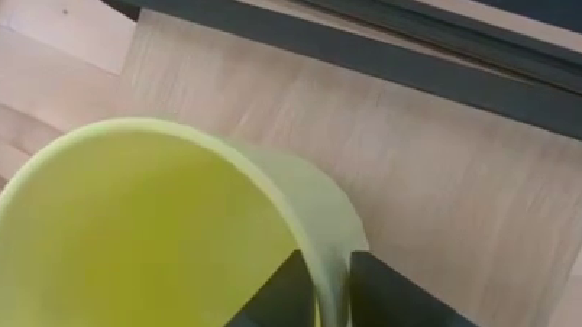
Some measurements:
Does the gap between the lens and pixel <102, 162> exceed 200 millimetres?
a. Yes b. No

b

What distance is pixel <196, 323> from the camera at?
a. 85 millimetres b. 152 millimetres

b

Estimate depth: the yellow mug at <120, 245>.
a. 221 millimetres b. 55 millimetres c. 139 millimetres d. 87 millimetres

c

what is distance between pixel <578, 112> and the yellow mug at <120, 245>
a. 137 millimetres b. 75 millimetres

a

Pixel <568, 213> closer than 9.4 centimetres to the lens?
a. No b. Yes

a

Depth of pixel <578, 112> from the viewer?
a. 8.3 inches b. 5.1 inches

b

